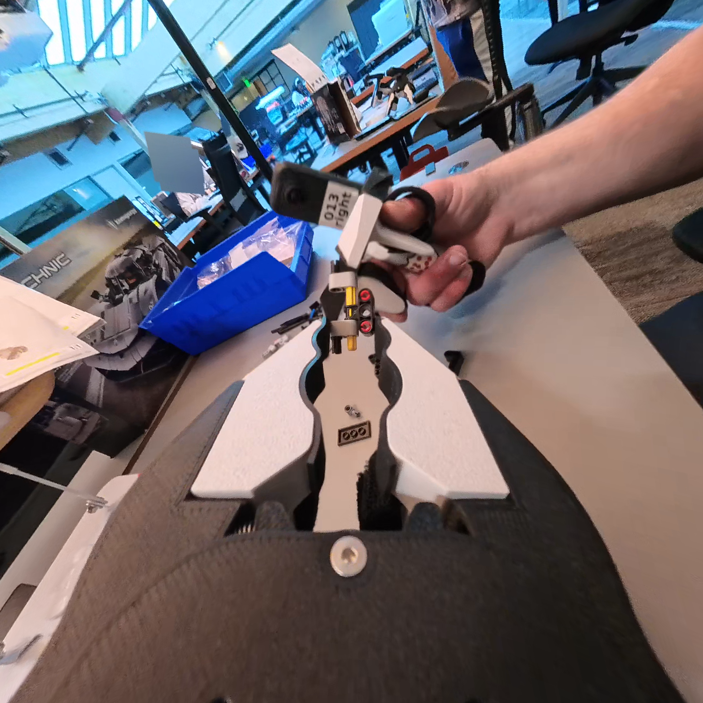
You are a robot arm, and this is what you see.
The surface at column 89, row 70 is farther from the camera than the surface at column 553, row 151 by 473 cm.
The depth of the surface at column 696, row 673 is 11 cm.
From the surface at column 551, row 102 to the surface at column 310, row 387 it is 302 cm.
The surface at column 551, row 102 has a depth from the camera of 208 cm.
